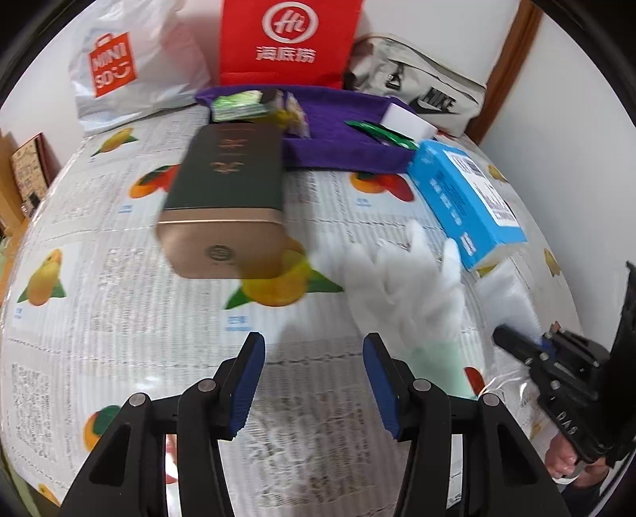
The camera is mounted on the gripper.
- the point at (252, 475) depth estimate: 4.3 in
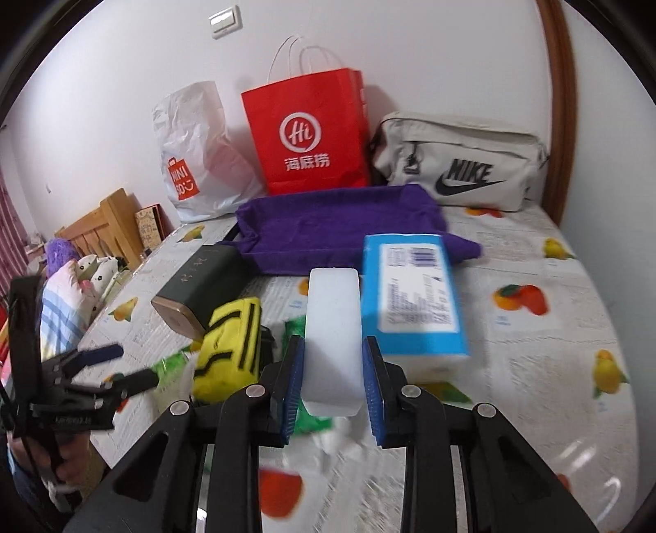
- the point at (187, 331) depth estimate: 10.7 in
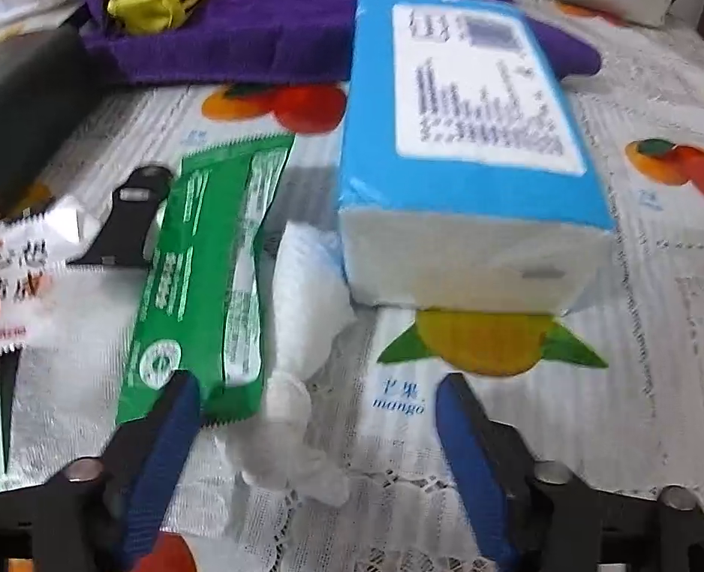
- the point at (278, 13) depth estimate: 12.2 in
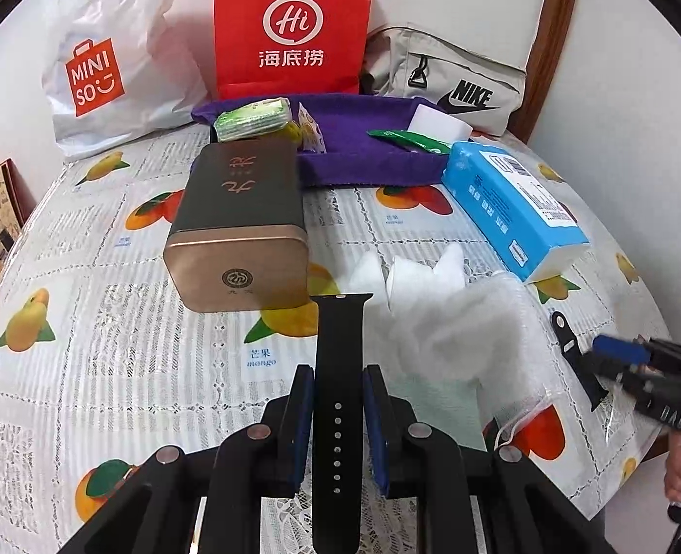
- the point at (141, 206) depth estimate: 9.6 in
